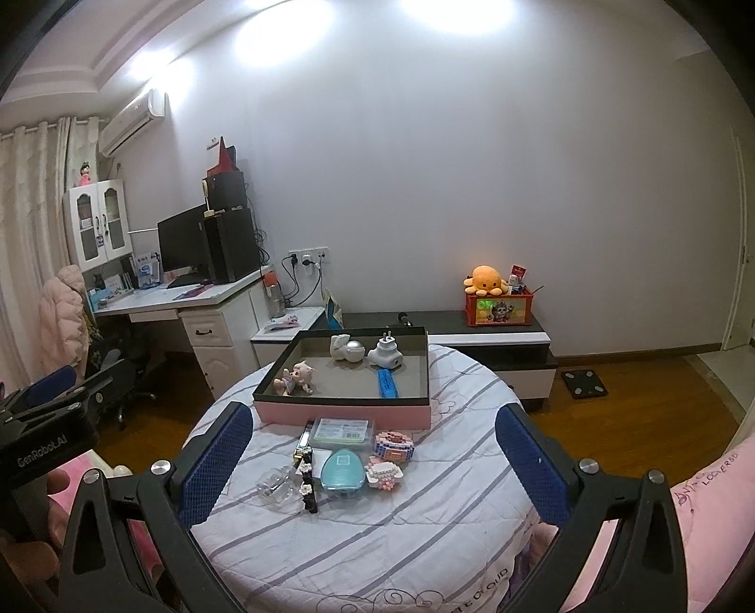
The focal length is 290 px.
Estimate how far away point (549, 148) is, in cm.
109.4
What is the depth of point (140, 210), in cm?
165.7
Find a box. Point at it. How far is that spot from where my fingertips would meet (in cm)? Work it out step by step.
Where the fingertips would meet: pixel (374, 403), depth ≈ 12.9 cm
Box: pixel (347, 377), depth ≈ 54.5 cm
Forward = object depth - fingertip depth = 54.5 - 12.9 = 41.6 cm
Right of the fingertips ≈ -4.8 cm
Down from the fingertips ≈ 6.7 cm
Distance = √(forward² + right² + down²) = √(41.6² + (-4.8)² + 6.7²) = 42.4 cm
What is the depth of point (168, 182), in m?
1.529
